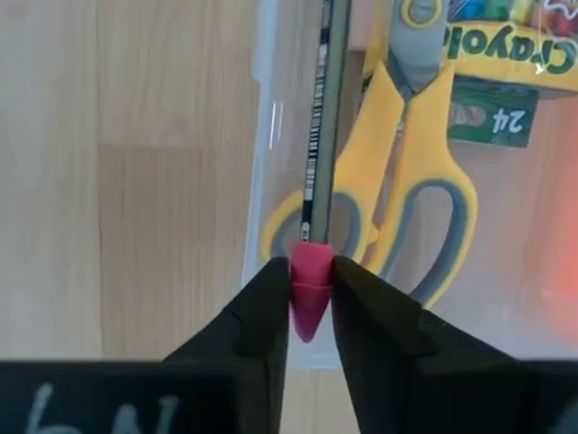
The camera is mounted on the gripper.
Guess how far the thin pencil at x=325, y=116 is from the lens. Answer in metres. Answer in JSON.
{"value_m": 0.100}
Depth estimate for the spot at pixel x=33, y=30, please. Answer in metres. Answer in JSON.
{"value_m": 0.147}
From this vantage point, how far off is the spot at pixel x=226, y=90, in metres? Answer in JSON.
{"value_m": 0.159}
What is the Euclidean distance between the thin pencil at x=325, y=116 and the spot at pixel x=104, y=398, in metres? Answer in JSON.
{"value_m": 0.081}
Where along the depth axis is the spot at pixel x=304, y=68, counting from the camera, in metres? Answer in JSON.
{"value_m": 0.161}
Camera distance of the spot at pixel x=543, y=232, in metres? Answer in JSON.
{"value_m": 0.183}
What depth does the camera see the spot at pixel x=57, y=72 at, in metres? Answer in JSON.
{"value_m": 0.150}
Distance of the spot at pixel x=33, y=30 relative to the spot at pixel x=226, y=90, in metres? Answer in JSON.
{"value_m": 0.075}
